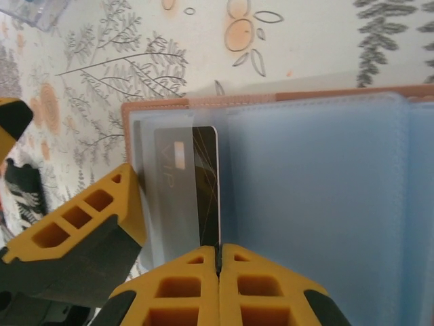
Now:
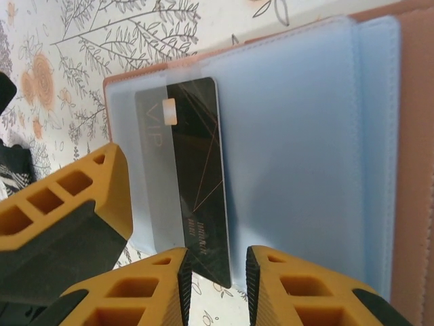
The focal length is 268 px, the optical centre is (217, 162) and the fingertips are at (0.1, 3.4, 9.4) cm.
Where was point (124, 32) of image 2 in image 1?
[120, 70]
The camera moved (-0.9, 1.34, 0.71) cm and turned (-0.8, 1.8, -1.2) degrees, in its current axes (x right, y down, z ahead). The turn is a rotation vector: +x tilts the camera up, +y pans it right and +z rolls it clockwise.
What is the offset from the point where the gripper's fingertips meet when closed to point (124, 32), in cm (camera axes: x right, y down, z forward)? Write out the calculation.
Match in image 1: (120, 70)
Lens distortion: small
Corrected for the turn = (120, 70) rotated by (0.8, -1.8, 1.2) degrees = (112, 63)
Shift in y = 63 - 32 = 31 px
Pixels from centre = 63 - 162 = -99 px
Depth = (focal length · move down - pixels from centre · move ahead) / shift = (268 · 1.34 - (-99) · 0.71) / 31 = (359.12 - (-70.29)) / 31 = 429.41 / 31 = 13.9 cm
Right of the camera = (x - centre x) · depth / focal length = (124 - 217) · 13.9 / 268 = -4.8 cm
Down from the camera = (y - centre y) · depth / focal length = (32 - 162) · 13.9 / 268 = -6.7 cm
Offset = (right, down, depth) - fingertips = (-4.8, -6.7, 13.9) - (0.1, 3.4, 9.4) = (-4.9, -10.1, 4.5) cm
Would the fingertips close on that exact spot? no
